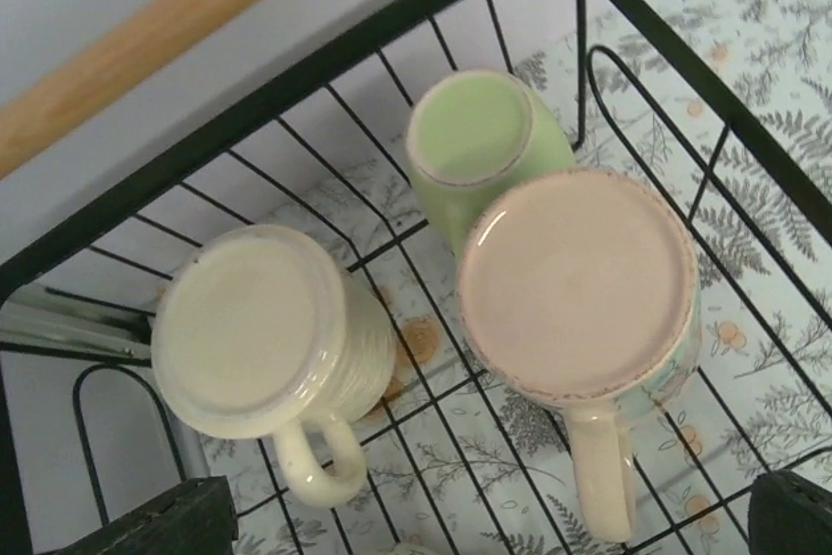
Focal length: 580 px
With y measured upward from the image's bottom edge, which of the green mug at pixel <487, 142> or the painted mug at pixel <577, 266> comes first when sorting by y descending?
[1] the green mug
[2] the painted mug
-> [1] the green mug
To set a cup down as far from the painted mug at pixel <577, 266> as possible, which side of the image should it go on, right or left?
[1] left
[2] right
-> [1] left
